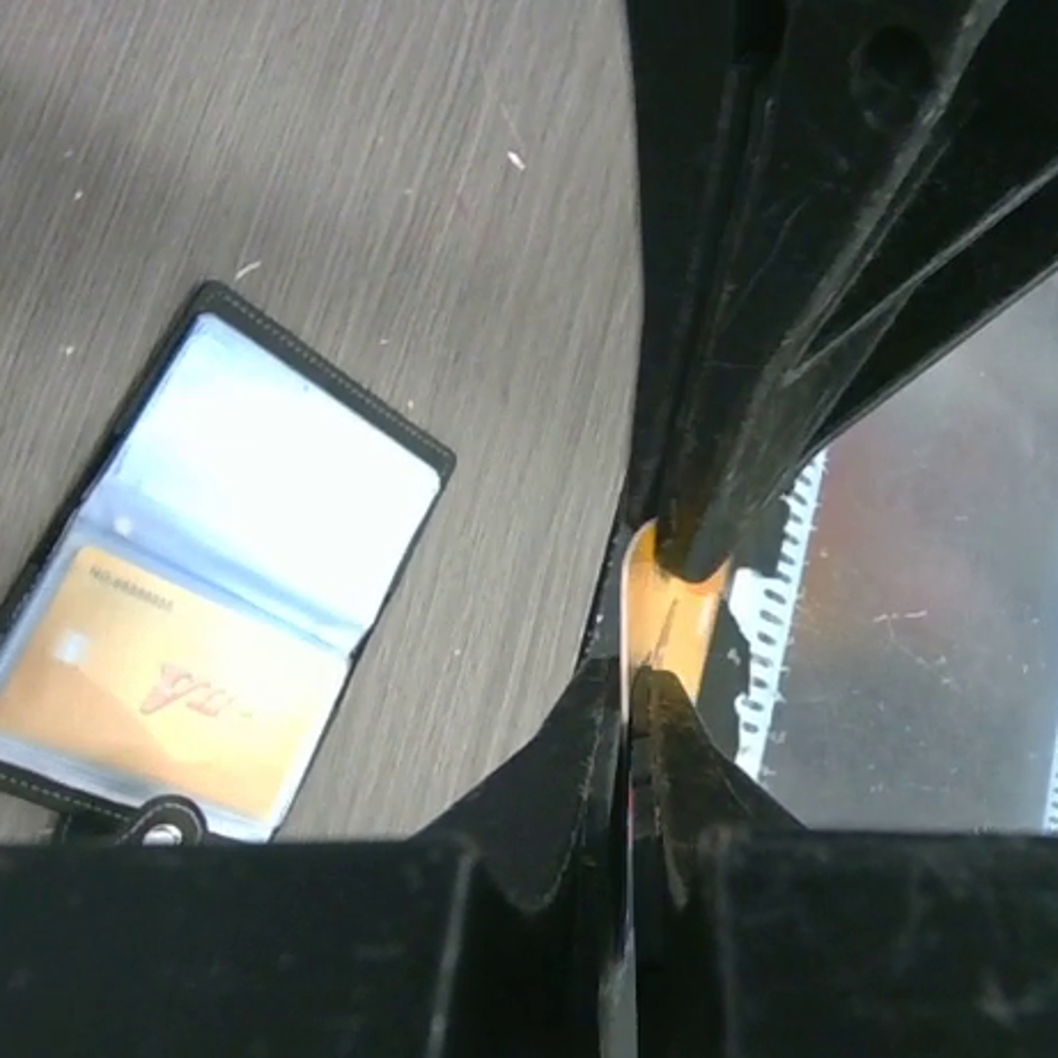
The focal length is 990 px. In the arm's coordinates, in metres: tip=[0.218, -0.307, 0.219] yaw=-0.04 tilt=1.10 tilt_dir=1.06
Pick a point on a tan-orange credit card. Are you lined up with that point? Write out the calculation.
Tan-orange credit card: at (168, 689)
Going straight down, the gripper lands at: (179, 635)
Error right in the image ≈ -0.002 m
Error up in the image ≈ -0.016 m
Image right, in the arm's axes = (cos(yaw), sin(yaw)) = (cos(-0.04), sin(-0.04)) = (0.999, -0.040)
Image up, in the arm's axes = (-sin(yaw), cos(yaw)) = (0.040, 0.999)
Move = error right × image right + error up × image up = -0.002 × (0.999, -0.040) + (-0.016) × (0.040, 0.999) = (-0.003, -0.016) m
New position = tip + move = (0.218, -0.307) + (-0.003, -0.016) = (0.215, -0.323) m
Length of the move = √((-0.003)² + (-0.016)²) = 0.016 m
Lined up (within 0.02 m)? 0.016 < 0.02, so yes
